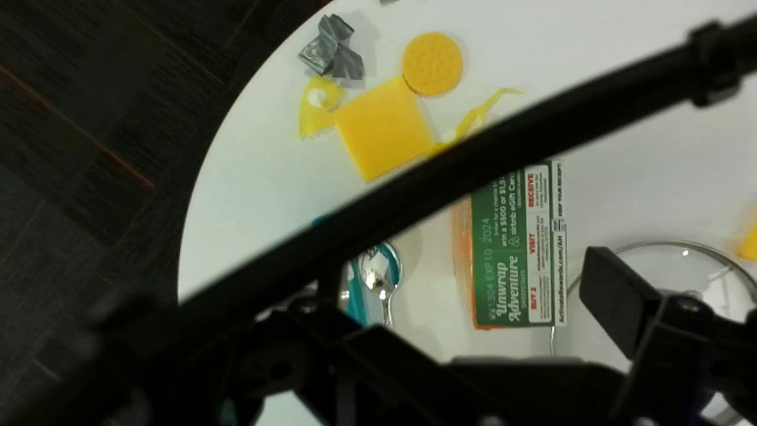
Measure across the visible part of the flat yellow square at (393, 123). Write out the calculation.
True size ≈ 6.5 cm
Edges: (347, 147), (420, 111)
Size in the image = √((420 - 347)² + (147 - 111)²) = 81 px
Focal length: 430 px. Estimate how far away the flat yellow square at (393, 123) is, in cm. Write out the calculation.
Depth = focal length × true size / size in the image = 430 × 6.5 / 81 = 34.5 cm
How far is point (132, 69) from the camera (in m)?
1.10
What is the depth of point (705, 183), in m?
0.34
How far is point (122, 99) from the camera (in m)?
1.11
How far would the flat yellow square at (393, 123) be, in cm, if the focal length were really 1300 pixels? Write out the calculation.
Depth = focal length × true size / size in the image = 1300 × 6.5 / 81 = 104.3 cm
